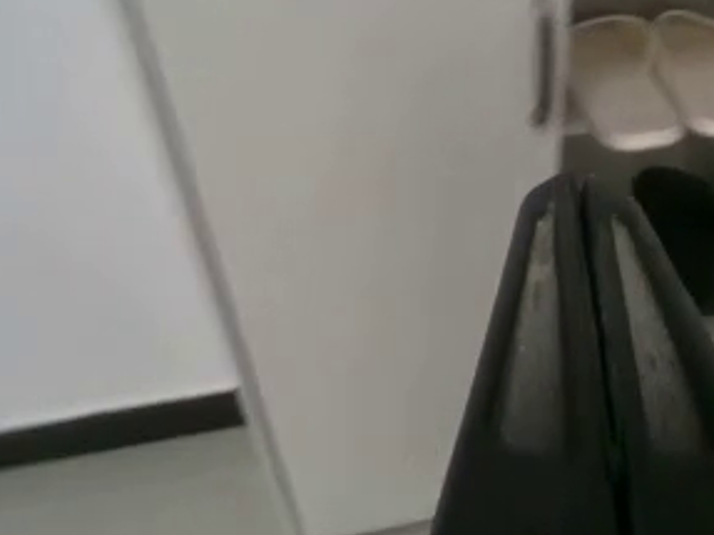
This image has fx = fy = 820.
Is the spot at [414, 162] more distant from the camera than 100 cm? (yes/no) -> No.
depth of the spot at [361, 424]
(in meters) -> Approximately 0.773 m.
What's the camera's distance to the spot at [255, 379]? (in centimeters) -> Approximately 70.1 cm.
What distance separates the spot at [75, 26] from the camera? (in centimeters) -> Approximately 80.4 cm.
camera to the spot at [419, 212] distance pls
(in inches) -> Approximately 23.8 in.
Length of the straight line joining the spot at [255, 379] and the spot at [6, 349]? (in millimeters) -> Approximately 511 mm.
